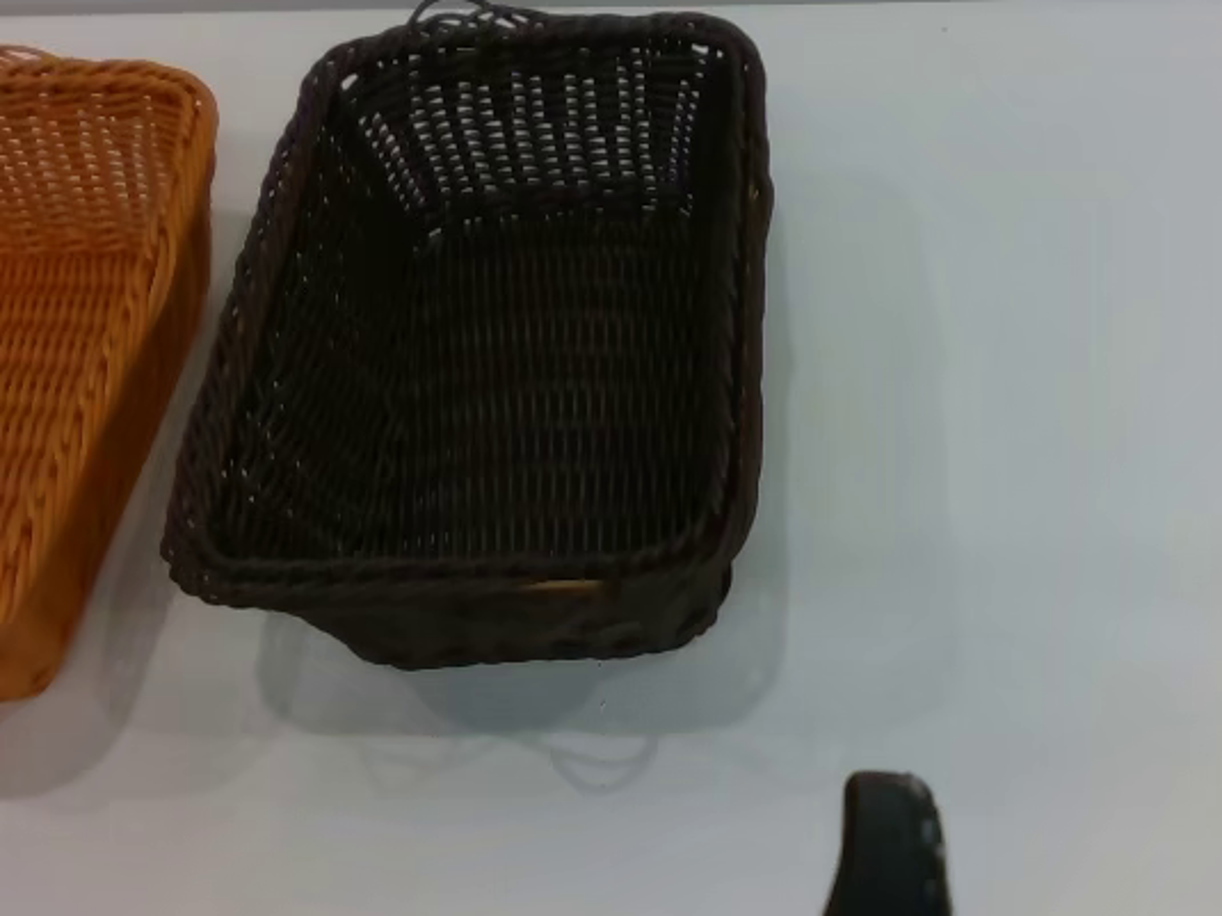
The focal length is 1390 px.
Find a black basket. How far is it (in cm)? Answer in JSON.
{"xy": [492, 341], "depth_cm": 60.3}
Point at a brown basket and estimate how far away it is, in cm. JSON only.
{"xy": [81, 316], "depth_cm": 63.0}
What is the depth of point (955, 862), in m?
0.106
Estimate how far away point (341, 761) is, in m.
0.504
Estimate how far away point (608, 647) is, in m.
0.507
